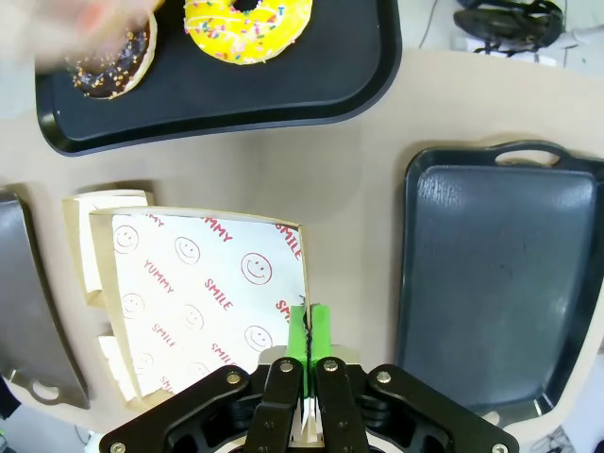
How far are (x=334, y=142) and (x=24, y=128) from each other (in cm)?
42.1

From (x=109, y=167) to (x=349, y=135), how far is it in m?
0.274

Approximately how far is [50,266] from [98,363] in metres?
0.170

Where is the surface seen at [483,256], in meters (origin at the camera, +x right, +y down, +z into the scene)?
(0.202, 0.024, 0.346)

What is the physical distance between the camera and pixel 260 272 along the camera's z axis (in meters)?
0.158

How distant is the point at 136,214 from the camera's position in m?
0.164

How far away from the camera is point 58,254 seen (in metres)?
0.396

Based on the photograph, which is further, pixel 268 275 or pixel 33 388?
pixel 33 388

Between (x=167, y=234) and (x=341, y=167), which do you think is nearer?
(x=167, y=234)

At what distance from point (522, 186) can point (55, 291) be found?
633mm

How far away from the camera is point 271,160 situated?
33.9cm

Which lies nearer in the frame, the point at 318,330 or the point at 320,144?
the point at 318,330

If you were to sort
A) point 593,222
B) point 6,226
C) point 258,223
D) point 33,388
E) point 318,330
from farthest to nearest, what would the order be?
point 33,388 > point 6,226 > point 593,222 > point 258,223 > point 318,330

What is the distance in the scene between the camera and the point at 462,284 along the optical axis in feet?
1.173

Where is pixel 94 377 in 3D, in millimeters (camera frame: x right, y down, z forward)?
(-344, 237, 461)

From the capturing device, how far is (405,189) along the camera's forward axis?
1.010 ft

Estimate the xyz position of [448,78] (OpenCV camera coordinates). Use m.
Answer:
(0.147, -0.157, 0.299)

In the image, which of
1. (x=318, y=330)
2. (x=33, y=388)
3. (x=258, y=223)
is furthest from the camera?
(x=33, y=388)

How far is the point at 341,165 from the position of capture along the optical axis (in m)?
0.335

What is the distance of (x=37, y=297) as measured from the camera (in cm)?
42.1

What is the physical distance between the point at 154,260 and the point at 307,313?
9.0 cm

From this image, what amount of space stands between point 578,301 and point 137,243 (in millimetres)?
506

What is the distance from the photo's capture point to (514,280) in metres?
0.351
